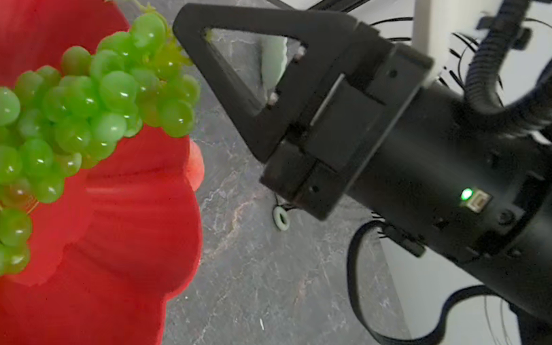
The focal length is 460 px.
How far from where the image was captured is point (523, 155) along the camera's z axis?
204mm

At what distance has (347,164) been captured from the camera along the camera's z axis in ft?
0.591

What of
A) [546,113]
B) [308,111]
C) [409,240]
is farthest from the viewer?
[409,240]

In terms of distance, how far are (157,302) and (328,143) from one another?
14.8 centimetres

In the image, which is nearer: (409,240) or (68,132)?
(68,132)

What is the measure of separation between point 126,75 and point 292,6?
0.628 metres

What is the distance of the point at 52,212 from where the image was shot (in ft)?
0.877

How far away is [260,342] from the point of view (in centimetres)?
42.4

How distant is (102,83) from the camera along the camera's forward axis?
0.200 metres

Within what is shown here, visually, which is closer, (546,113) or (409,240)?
(546,113)

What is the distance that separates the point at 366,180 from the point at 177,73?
0.097 m

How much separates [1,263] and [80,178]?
9.9 cm

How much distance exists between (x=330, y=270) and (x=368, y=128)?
16.46 inches

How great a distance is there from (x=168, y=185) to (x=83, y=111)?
125 millimetres

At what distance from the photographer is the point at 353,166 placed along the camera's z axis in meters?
0.180

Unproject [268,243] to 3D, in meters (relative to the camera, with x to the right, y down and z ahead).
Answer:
(-0.013, 0.066, 0.483)

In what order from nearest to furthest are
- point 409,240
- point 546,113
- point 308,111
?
1. point 546,113
2. point 308,111
3. point 409,240

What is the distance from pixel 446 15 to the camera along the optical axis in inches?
7.83

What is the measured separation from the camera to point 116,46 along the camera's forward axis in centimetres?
21.4

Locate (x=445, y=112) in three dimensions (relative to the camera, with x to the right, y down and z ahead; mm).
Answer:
(60, -22, 202)

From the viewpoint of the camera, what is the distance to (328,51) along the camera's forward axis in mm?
189

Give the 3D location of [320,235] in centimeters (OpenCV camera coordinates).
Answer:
(4.3, 6.8, 58.5)

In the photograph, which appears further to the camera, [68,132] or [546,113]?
[68,132]
